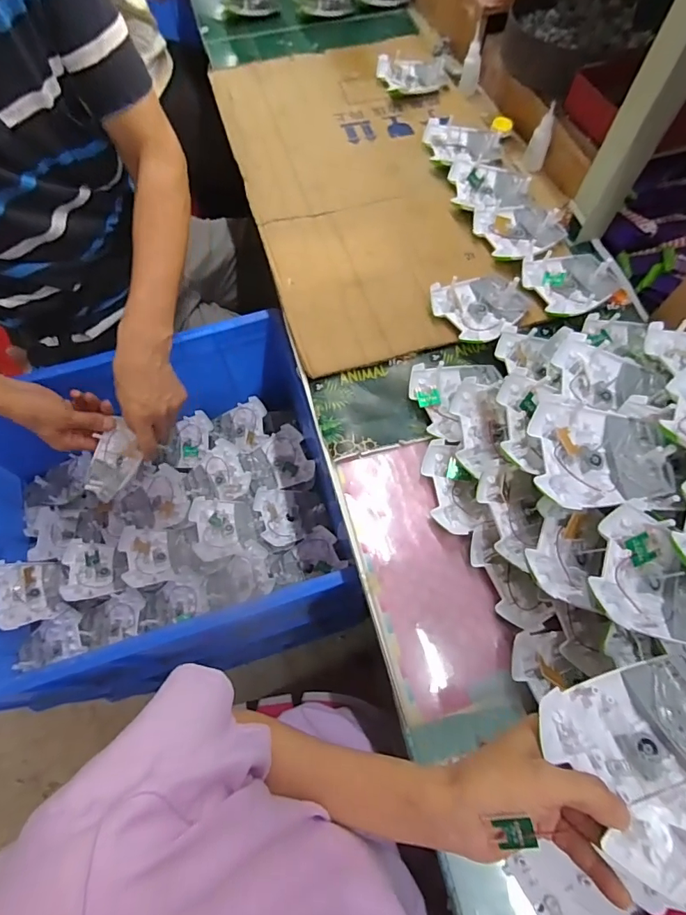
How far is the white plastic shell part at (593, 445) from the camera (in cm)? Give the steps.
Edge pixels: (534, 480), (676, 481)
Physical size ≈ 12.0 cm
Apparent size = sqrt((676 - 534)^2 + (481 - 480)^2) = 142 px
Focal length ≈ 450 px
Distance = focal length * physical size / apparent size = 450 * 12.0 / 142 = 38.0 cm
